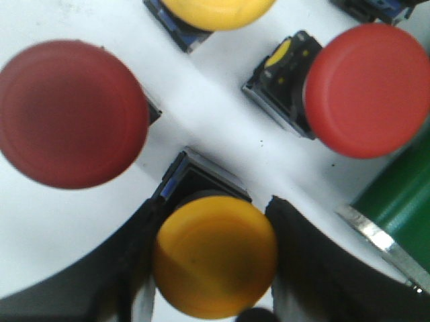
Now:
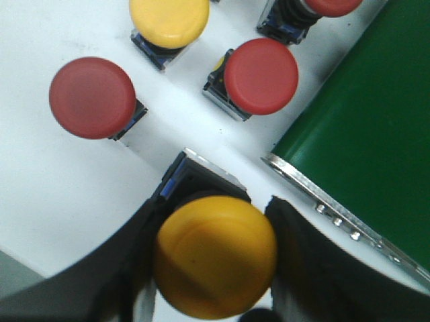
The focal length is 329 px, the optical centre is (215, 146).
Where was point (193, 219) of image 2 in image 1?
moved
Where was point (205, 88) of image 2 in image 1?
[249, 85]
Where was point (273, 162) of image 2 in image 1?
[359, 227]
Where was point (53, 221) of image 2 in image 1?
[24, 251]
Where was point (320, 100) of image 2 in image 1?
out of view
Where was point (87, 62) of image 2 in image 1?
[60, 51]
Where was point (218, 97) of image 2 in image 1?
[270, 104]
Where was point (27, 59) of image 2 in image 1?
out of view
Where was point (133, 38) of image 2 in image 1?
[147, 1]
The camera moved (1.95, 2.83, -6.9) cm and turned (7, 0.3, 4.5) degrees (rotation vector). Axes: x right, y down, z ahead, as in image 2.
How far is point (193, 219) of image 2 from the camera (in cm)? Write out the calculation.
Match in image 1: it moved, so can't triangulate
Estimated depth ≈ 9.6 cm
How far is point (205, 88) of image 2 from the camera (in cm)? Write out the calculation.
Match in image 1: (249, 85)
Lens distortion: small
With the camera's turn undone = (249, 85) rotated by (-7, -0.3, -4.5) degrees = (244, 123)
Parallax in x = 244 - 205 = 39 px
Pixels from centre = 244 - 215 = 29 px
Depth = (focal length · move right - pixels from centre · move ahead) / parallax = (329 · 1.95 - 29 · (-6.9)) / 39 = (641.55 - (-200.1)) / 39 = 841.65 / 39 = 21.6 cm
